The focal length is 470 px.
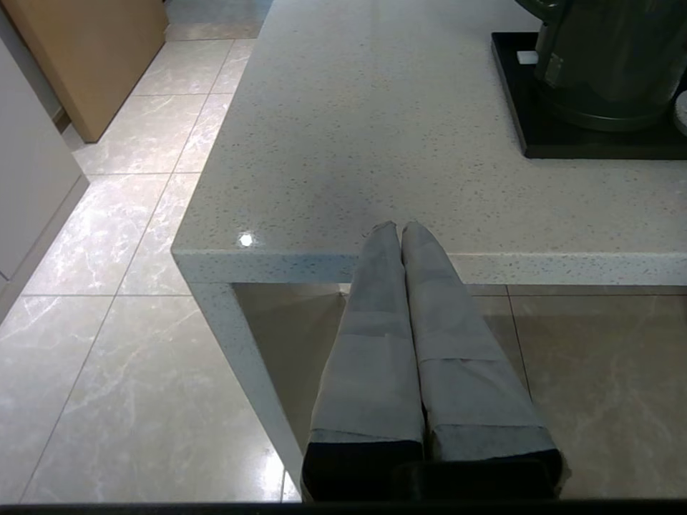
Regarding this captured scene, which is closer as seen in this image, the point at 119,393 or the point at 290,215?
the point at 290,215

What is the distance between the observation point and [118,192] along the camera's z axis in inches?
69.93

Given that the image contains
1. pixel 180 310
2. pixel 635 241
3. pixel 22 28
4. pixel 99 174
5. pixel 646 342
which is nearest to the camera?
pixel 635 241

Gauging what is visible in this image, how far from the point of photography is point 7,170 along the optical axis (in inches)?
55.89

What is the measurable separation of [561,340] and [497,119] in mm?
933

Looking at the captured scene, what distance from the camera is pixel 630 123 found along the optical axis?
0.441 m

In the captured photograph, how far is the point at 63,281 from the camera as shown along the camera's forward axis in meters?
1.487

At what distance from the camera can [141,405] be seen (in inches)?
46.90

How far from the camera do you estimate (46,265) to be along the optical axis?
153.9cm

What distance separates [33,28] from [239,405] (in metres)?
1.487

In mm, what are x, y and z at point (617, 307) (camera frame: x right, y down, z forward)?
(773, 143, 1277)

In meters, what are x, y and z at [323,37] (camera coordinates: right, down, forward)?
(-0.026, -0.296, 0.629)

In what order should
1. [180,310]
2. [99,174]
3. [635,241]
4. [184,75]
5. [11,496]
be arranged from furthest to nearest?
[184,75] > [99,174] > [180,310] > [11,496] > [635,241]

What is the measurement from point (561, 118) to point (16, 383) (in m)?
1.435

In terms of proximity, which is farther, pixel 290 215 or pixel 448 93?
pixel 448 93

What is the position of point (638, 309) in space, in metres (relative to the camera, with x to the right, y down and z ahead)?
(0.830, 0.146, 1.267)

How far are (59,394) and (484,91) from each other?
1.271 metres

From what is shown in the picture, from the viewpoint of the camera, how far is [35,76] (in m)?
1.796

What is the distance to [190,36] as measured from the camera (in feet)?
8.728

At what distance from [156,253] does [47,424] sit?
586 mm

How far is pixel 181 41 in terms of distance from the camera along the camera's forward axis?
2.640m

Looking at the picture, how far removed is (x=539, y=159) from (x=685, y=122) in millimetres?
147

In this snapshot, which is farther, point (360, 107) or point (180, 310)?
point (180, 310)
